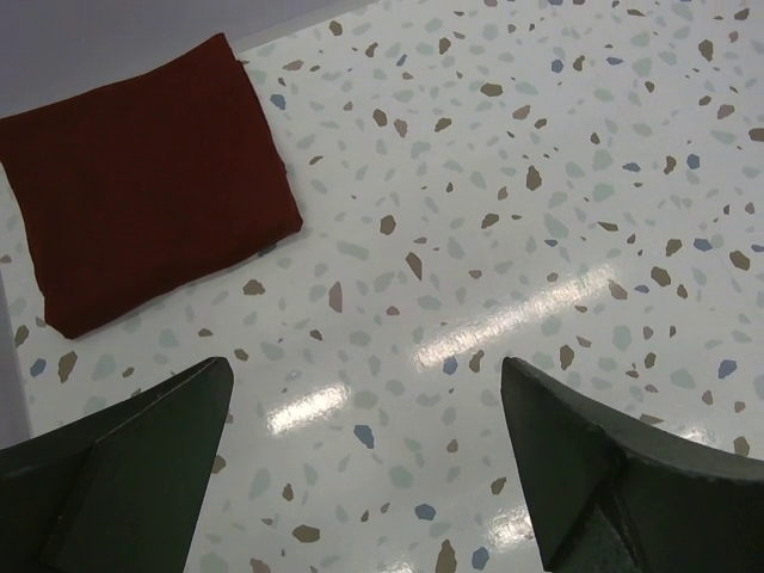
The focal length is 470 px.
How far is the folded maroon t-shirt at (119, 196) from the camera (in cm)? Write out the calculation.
Physical span ≈ 23.4 cm
Endpoints: (26, 233), (271, 136)
Apparent span = √((271 - 26)² + (233 - 136)²) = 264 px
Depth = focal length · physical span / apparent span = 470 · 23.4 / 264 = 41.7 cm
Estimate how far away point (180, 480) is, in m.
0.111
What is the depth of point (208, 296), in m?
0.408
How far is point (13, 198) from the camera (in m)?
0.441
